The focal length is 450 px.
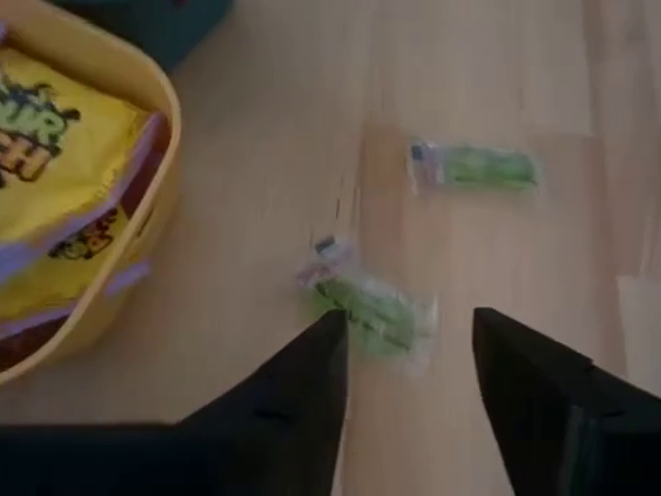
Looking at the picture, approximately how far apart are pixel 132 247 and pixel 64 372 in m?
0.06

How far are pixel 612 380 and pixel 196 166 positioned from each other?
0.17 m

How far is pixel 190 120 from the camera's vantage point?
20.1 cm

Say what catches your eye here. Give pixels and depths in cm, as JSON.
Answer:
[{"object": "pale green wrapped candy", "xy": [368, 299], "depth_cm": 19.2}]

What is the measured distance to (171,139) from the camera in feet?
0.45

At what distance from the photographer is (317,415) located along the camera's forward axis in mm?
71

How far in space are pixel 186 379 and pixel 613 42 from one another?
0.31m

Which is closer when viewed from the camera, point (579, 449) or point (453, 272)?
point (579, 449)

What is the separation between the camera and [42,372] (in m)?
0.16

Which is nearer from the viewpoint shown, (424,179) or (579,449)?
(579,449)

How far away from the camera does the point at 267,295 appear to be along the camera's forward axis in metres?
0.18

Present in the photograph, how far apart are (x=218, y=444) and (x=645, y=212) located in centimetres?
27.2

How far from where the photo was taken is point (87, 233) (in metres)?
0.13

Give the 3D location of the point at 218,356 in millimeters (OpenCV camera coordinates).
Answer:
(-43, 42, 175)

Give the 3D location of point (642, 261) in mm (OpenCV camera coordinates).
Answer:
(167, 7, 225)

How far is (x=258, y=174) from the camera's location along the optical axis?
0.655 feet

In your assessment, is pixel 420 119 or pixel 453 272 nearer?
pixel 453 272

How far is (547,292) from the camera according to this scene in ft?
0.69
